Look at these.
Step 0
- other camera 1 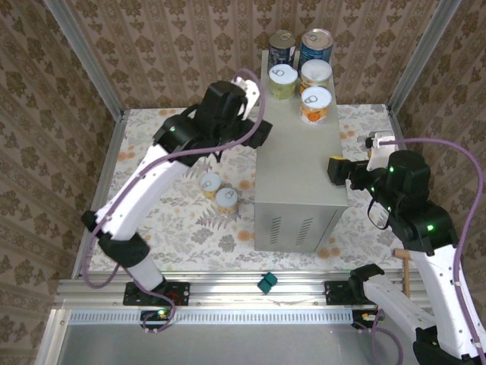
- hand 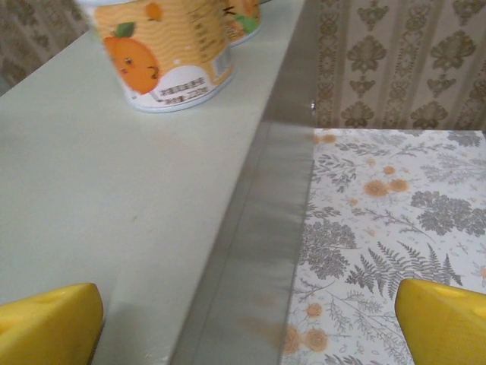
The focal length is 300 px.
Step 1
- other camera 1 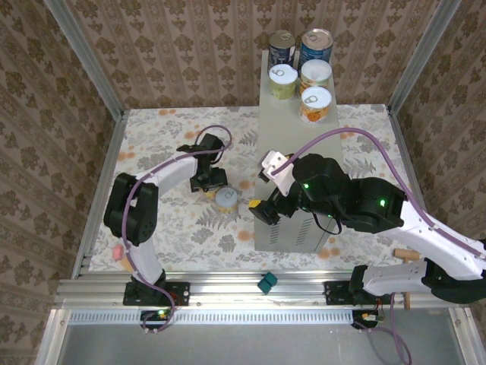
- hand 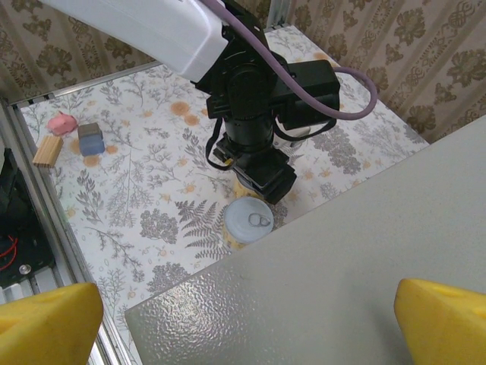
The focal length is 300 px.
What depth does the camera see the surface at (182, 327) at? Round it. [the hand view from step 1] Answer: 10 cm
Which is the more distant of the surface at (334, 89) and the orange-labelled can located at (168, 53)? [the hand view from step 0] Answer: The surface at (334, 89)
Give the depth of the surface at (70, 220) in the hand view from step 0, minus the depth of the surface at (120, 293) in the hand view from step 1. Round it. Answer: -30 cm
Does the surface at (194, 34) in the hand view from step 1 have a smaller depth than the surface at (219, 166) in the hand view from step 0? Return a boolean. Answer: False
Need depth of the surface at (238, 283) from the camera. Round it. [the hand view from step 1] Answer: 11 cm
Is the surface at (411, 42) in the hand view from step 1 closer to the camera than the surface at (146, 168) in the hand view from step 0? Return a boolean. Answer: False
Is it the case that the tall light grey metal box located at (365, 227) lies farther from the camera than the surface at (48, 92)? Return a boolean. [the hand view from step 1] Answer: False
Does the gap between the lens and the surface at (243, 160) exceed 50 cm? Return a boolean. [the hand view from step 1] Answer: False
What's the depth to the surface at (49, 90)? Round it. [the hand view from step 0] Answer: 22 cm
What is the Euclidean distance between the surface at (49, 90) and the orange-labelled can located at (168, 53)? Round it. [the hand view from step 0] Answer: 13 cm
